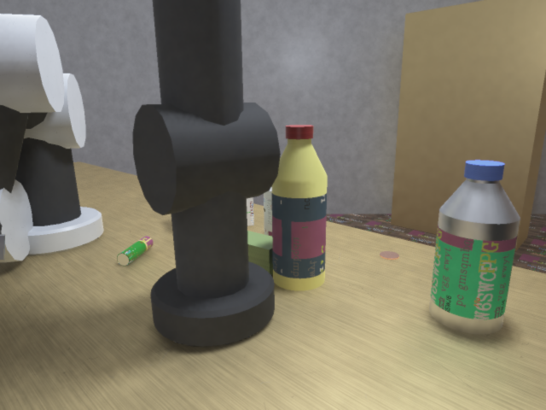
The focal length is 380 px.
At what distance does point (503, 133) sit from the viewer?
2.271m

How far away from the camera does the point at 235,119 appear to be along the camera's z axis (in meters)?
0.314

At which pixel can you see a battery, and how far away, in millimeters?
(135, 250), 507 millimeters

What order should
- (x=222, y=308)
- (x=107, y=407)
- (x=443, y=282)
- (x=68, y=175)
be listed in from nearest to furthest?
(x=107, y=407) → (x=222, y=308) → (x=443, y=282) → (x=68, y=175)

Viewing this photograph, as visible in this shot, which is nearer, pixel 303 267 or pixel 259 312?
pixel 259 312

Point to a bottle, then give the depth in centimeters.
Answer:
(299,213), 39.9 centimeters

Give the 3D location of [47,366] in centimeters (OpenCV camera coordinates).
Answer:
(-18.3, 13.1, 30.6)

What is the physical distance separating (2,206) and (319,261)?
381 mm

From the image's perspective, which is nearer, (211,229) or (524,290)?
(211,229)

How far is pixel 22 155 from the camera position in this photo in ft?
1.711

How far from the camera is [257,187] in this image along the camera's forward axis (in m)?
0.341

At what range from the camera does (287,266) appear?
419mm

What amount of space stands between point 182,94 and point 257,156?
3.04 inches

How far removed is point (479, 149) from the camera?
2381 millimetres

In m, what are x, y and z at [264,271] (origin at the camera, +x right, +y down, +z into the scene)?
(-0.008, 0.069, 0.392)

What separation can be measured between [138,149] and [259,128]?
108 millimetres

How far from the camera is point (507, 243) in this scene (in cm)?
31.9

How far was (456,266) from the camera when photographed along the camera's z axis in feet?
1.096

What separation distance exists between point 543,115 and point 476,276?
2.467m
